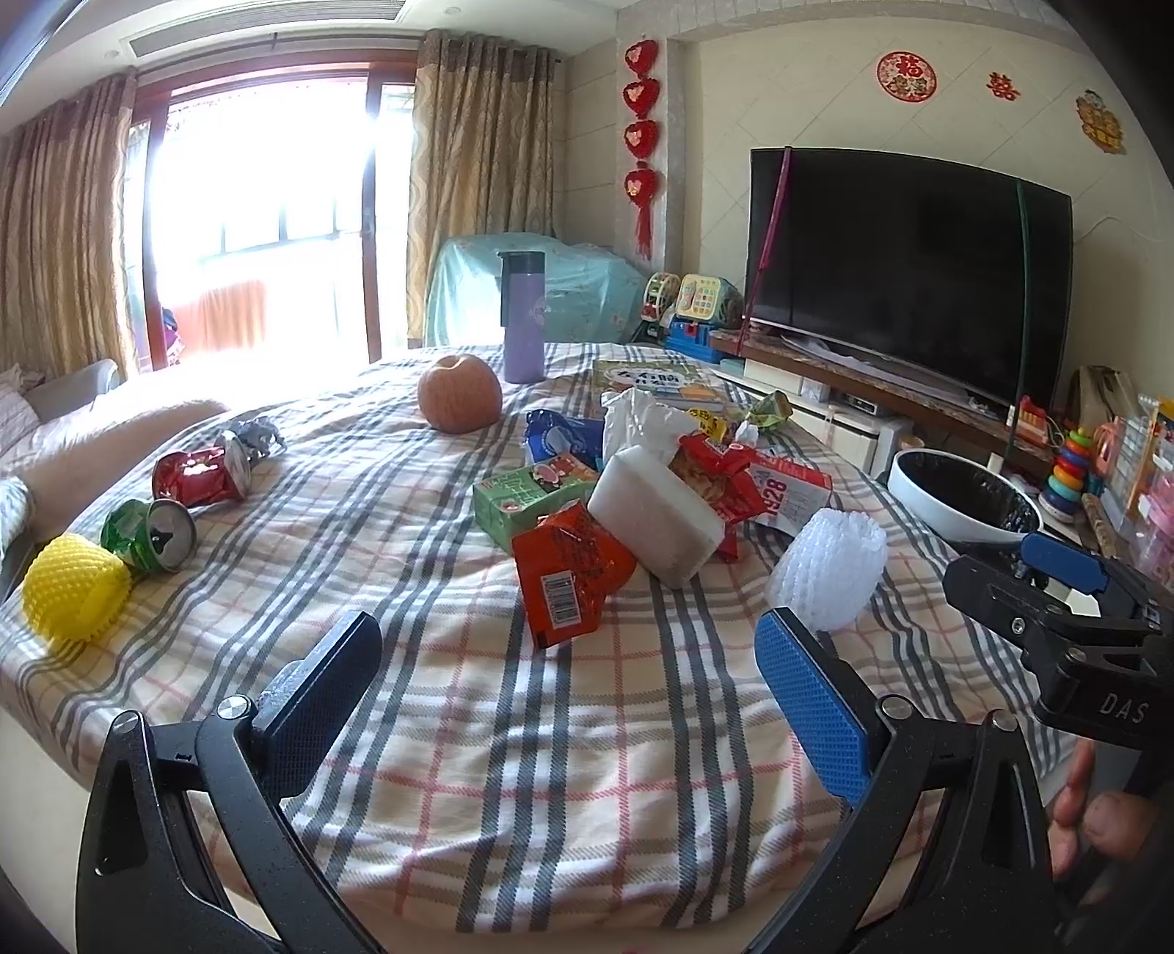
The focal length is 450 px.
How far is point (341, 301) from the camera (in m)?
3.28
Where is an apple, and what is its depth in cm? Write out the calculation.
Location: (458, 392)
Edge pixels: (418, 401), (500, 385)
Size in pixels = √((500 - 418)² + (401 - 385)²) = 84 px
Real size ≈ 9.1 cm
Distance = focal length × real size / size in pixels = 450 × 9.1 / 84 = 48.8 cm
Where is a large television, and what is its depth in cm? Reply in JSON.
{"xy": [894, 256], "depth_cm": 103.0}
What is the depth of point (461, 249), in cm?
210.7
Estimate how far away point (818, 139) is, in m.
1.18
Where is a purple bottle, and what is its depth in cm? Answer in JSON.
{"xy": [523, 269], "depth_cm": 58.9}
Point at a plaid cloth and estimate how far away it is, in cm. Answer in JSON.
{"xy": [617, 776], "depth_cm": 15.5}
